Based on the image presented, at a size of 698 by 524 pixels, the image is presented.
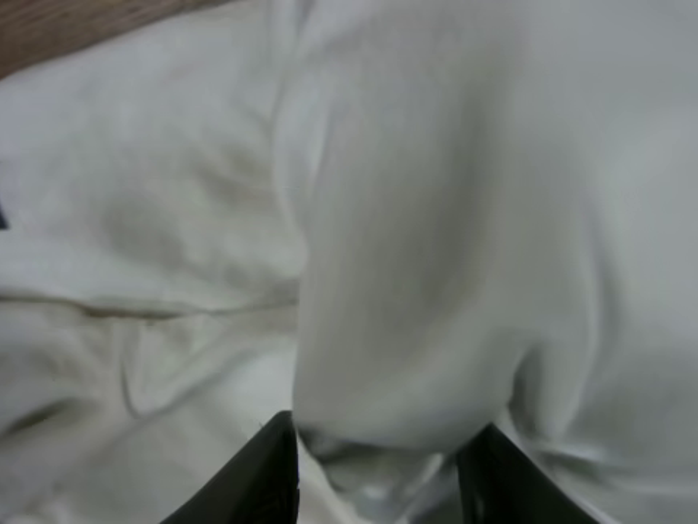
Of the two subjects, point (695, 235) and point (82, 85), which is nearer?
point (695, 235)

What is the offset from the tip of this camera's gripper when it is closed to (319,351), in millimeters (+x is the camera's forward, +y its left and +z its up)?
(19, 15, 13)

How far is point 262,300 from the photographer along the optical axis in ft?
0.436

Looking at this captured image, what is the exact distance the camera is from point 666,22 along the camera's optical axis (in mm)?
84

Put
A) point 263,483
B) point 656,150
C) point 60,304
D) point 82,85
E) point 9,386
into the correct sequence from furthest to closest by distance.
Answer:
point 9,386 → point 60,304 → point 82,85 → point 656,150 → point 263,483

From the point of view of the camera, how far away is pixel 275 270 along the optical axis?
129 millimetres

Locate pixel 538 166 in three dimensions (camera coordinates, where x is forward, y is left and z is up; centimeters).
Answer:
(9.8, -4.1, 2.0)

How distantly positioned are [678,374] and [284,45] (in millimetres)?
121

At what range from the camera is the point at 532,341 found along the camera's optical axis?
10.4 centimetres

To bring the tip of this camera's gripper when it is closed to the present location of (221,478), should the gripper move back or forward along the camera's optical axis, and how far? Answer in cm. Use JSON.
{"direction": "back", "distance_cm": 2.8}

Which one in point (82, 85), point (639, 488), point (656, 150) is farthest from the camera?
point (82, 85)

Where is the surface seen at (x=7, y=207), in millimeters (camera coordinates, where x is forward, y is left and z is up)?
(149, 102, 16)

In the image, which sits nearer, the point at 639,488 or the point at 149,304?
the point at 639,488

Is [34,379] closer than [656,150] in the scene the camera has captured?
No

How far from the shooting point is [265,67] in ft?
0.395

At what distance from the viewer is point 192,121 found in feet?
0.427

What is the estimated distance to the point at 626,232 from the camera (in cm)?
9.7

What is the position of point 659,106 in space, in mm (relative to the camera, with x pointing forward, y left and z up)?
(89, -62, 31)

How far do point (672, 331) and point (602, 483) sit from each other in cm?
4.5

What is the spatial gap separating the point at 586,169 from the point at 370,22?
0.058 m

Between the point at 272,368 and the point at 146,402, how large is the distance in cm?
4.5

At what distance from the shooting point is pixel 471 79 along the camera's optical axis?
0.098 m

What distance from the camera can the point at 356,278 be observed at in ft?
0.364

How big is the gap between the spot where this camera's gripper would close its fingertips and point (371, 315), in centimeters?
2.7

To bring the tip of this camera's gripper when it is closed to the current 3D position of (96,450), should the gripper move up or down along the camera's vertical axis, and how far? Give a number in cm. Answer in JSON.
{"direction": "down", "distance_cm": 3.9}

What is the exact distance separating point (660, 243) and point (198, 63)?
12.1 centimetres

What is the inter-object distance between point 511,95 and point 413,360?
0.061 meters
